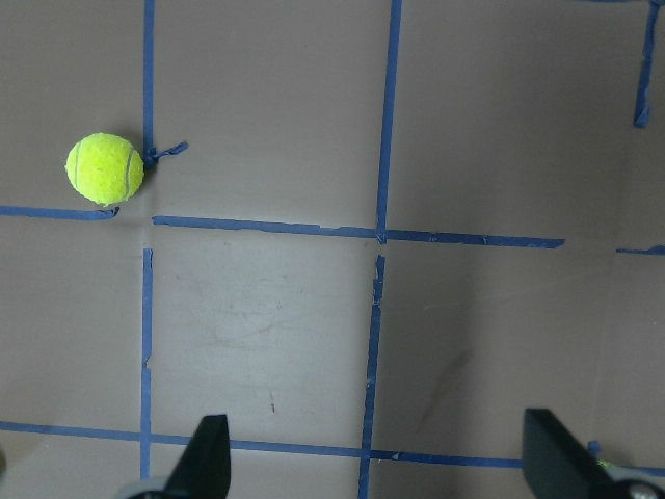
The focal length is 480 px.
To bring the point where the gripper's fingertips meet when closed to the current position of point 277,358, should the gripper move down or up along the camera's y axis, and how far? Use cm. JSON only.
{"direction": "down", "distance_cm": 5.8}

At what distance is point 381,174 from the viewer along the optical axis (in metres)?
0.482

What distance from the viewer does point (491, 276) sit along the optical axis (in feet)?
1.614

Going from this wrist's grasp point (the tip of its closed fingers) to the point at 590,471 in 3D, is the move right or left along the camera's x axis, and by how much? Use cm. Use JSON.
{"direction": "right", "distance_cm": 4.7}

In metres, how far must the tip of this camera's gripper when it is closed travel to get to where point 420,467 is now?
0.410

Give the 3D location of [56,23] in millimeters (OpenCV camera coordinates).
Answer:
(-277, -222, 471)

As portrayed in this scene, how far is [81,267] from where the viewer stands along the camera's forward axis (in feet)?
1.651

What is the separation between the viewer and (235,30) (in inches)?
18.42

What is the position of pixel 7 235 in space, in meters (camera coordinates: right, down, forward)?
(-0.345, -0.014, 0.501)

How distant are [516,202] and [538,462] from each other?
1.259ft

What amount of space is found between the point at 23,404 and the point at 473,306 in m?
0.499

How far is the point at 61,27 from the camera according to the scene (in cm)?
47.2

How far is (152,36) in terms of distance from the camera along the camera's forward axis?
1.544 feet

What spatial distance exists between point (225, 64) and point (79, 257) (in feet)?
0.820

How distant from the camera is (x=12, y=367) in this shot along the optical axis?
0.520 m

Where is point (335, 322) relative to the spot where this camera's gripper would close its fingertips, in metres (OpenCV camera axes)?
(-0.014, 0.019, 0.343)

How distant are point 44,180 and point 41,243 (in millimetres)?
66

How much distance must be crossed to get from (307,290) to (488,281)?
187 mm

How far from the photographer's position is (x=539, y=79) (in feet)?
1.528

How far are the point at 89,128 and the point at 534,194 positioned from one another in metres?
0.452

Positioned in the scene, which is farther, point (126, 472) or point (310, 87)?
point (126, 472)

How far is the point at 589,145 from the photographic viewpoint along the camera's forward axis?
47.2 centimetres

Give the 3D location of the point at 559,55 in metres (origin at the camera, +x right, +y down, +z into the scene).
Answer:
(0.214, -0.186, 0.462)

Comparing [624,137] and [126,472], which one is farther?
[126,472]
